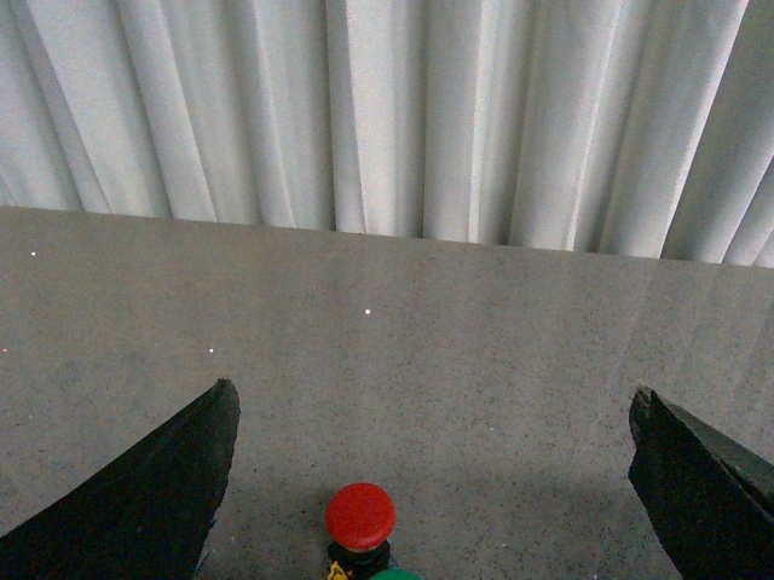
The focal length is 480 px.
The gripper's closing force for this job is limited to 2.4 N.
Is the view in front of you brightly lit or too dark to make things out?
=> Lit well enough to see
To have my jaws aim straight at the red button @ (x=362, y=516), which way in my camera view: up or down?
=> To point right at the red button @ (x=362, y=516), the image-frame shift for the gripper is down.
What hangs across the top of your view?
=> A pale grey curtain
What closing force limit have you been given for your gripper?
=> 2.4 N
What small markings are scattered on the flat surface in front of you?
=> Small white specks
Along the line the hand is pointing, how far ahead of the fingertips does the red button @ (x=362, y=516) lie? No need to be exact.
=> Along the gripper's pointing direction, the red button @ (x=362, y=516) lies ahead of the fingertips by 4 inches.
